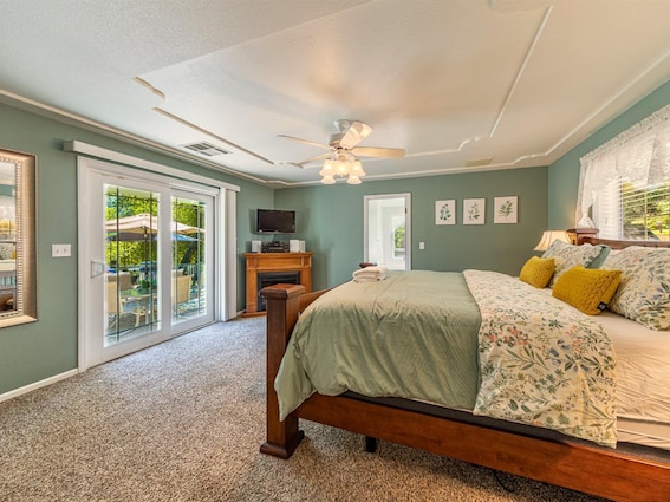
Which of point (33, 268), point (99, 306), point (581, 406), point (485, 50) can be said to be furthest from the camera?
point (99, 306)

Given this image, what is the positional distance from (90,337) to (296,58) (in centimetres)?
314

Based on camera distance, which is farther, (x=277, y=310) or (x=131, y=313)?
(x=131, y=313)

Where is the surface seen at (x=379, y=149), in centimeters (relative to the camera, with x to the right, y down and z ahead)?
(43, -94, 252)

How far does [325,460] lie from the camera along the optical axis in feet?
5.05

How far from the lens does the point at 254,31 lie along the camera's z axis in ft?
4.73

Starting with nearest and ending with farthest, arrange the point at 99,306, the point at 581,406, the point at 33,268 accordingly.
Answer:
1. the point at 581,406
2. the point at 33,268
3. the point at 99,306

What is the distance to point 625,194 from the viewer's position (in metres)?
2.37

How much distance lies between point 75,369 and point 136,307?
770mm

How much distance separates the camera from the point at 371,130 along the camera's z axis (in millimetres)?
2623

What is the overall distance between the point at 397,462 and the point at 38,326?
306cm

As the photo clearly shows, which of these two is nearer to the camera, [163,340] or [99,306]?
[99,306]

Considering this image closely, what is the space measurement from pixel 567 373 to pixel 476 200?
3.64m

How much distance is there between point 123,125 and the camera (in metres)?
2.69

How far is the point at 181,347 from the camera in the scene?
3.24 metres

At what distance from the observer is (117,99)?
2.21 metres

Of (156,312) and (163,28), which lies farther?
(156,312)

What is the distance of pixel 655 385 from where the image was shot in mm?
1008

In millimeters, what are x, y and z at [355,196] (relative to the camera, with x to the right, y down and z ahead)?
(383, -988, 4946)

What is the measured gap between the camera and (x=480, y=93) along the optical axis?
82.1 inches

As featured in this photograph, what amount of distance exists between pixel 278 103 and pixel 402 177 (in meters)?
2.85

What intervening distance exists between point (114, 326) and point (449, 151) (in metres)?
4.38

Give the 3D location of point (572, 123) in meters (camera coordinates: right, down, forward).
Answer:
(2.30, -1.23, 2.55)
